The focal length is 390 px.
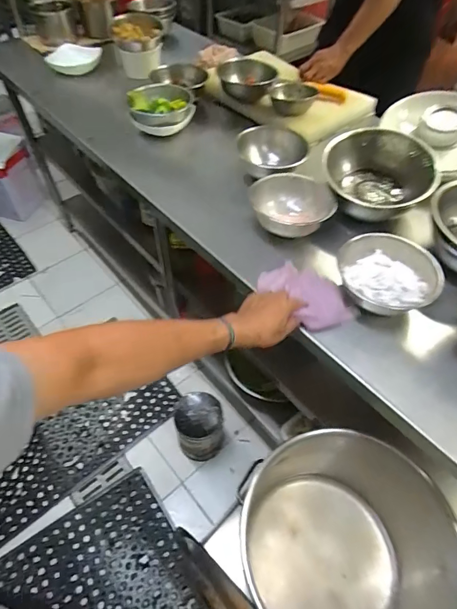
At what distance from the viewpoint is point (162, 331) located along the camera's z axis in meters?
0.481

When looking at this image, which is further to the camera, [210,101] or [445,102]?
[210,101]

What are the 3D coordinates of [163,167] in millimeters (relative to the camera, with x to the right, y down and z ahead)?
(-174, -366, 1040)

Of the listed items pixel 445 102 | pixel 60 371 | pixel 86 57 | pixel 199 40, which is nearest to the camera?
pixel 60 371

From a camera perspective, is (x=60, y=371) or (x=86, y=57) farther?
(x=86, y=57)

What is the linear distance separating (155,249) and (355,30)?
0.835 meters

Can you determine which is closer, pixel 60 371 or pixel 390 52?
pixel 60 371

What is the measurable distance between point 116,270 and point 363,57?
1211 millimetres

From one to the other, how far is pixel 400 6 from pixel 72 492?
5.521 ft

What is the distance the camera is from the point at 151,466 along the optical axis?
1305 mm

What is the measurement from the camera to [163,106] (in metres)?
0.965

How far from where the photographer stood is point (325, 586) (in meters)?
0.826

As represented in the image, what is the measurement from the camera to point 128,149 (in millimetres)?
1074

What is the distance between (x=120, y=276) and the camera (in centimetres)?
172.8

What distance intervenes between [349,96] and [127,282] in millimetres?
1121

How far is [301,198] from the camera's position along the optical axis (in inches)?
32.71

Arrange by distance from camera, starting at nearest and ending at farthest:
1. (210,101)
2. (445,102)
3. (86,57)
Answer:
1. (445,102)
2. (210,101)
3. (86,57)

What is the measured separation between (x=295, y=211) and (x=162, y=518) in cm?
101.3

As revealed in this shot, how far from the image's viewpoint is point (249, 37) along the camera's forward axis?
188.7 cm

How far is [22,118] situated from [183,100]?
1321 millimetres

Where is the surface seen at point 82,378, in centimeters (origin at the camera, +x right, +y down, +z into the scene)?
(-14.9, 7.6, 39.7)

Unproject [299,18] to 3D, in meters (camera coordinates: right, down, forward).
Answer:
(0.354, -1.416, 1.929)

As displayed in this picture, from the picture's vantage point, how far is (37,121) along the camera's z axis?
6.852 feet
